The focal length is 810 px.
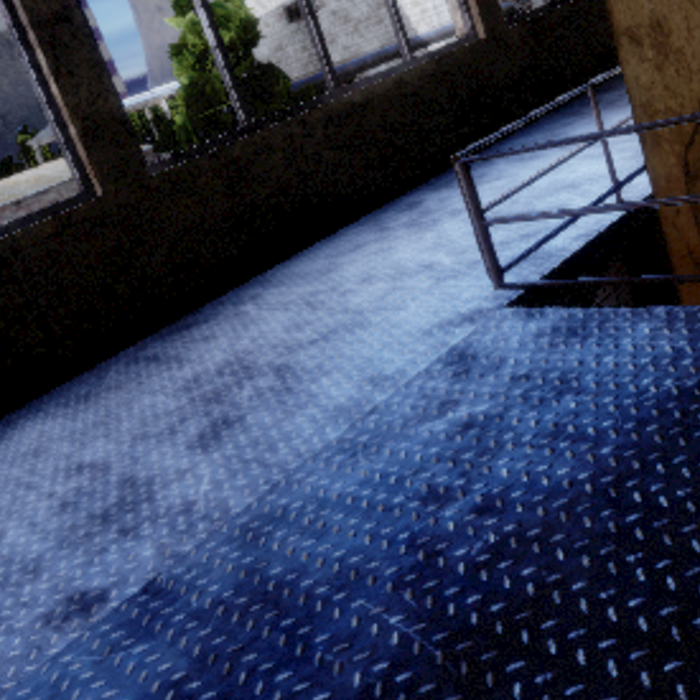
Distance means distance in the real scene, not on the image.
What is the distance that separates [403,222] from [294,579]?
150 inches

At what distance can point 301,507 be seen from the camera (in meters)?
2.50

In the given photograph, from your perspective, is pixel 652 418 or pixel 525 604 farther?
pixel 652 418

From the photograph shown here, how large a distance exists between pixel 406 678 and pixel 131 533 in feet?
4.30

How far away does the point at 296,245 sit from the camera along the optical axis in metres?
5.88

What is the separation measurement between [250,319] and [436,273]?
3.70ft

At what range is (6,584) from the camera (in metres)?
2.70

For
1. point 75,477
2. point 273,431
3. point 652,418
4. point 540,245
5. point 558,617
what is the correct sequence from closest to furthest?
1. point 558,617
2. point 652,418
3. point 273,431
4. point 75,477
5. point 540,245

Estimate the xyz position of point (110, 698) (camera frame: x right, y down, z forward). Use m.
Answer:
(-0.57, 0.82, 1.99)

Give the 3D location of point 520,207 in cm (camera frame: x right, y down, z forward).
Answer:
(103, -88, 493)

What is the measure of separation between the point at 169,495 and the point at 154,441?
0.57 m

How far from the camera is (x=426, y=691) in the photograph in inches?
66.1

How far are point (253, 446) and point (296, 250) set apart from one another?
3.05 m

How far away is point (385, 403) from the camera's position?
299 centimetres

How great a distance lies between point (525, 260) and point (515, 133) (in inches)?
156

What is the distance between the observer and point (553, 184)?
5.18m

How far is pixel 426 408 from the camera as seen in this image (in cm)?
284

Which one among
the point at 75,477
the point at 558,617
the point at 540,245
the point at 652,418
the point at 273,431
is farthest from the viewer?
the point at 540,245

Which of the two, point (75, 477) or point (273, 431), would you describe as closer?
point (273, 431)

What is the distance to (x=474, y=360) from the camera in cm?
307

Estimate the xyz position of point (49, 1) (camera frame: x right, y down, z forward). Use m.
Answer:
(-1.77, -2.07, 4.59)

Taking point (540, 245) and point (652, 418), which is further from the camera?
point (540, 245)

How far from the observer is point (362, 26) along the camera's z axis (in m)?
43.1
